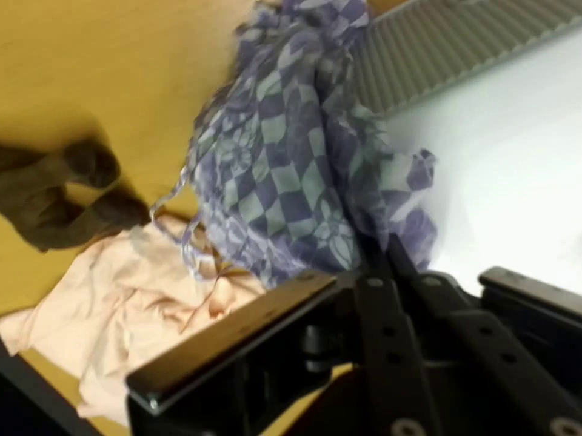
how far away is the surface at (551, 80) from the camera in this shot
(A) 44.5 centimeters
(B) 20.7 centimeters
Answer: (B)
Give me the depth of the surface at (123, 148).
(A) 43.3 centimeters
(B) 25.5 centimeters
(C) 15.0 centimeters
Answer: (A)
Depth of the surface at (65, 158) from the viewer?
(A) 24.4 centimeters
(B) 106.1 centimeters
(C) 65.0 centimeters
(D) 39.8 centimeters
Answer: (D)
